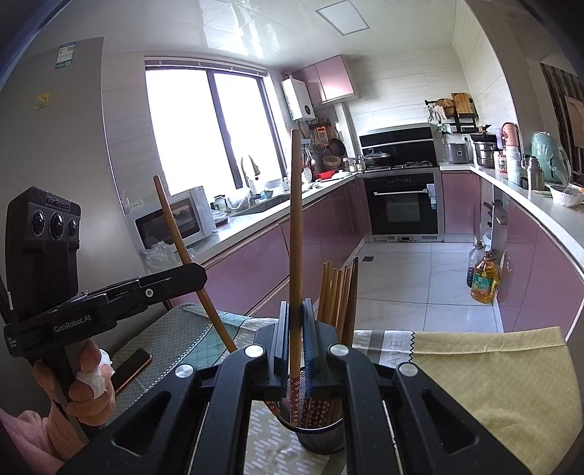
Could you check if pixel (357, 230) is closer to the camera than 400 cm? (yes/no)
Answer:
yes
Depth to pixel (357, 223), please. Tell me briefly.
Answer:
Pixel (357, 223) sits about 223 cm away.
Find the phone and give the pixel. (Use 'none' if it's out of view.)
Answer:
(131, 368)
